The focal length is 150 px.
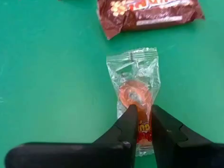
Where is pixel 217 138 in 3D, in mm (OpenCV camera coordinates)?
(76, 40, 105)

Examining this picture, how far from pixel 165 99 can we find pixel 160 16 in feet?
0.24

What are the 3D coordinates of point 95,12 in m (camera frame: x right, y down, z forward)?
(-0.016, -0.073, 0.158)

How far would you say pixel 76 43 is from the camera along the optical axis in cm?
14.3

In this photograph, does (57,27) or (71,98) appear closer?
(71,98)

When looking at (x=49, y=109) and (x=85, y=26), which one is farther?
(x=85, y=26)

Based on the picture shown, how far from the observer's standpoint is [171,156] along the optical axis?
0.06 m

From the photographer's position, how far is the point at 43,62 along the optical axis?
0.448 ft

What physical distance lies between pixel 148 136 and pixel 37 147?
0.07 metres

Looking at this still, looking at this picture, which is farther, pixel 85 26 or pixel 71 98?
pixel 85 26

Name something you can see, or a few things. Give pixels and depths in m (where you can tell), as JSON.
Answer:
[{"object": "brown candy bar", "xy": [147, 13], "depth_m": 0.131}, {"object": "green mat", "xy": [31, 69], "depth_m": 0.134}, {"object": "clear-wrapped orange candy", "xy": [134, 91]}]

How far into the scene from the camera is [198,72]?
126 mm

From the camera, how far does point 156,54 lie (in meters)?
0.13

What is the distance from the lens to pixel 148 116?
0.314ft

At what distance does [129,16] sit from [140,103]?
7.5cm

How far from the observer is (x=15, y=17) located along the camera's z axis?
0.16 m

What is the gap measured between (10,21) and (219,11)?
0.21m

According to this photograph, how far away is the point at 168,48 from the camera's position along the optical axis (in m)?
0.14
